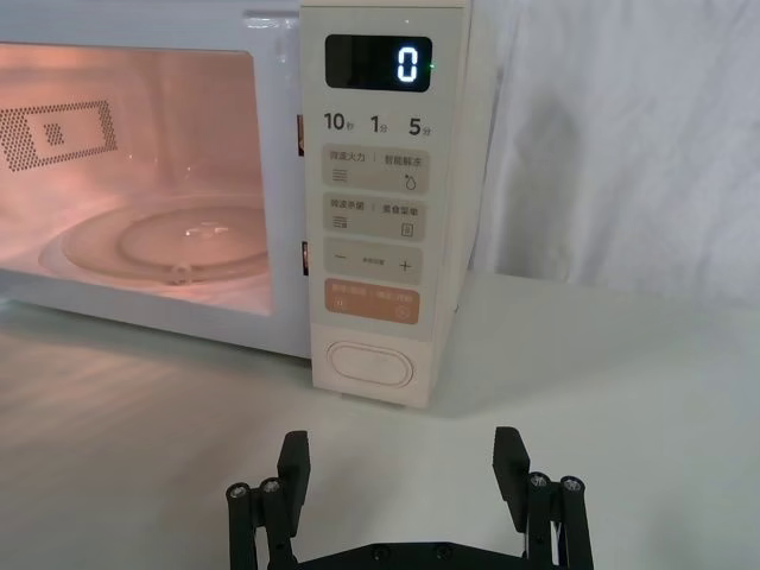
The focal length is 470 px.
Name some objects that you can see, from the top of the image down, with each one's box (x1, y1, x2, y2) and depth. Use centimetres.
- white microwave oven: [0, 0, 498, 406], 25.9 cm
- white curtain: [473, 0, 760, 304], 51.8 cm
- glass turntable plate: [62, 195, 268, 285], 46.5 cm

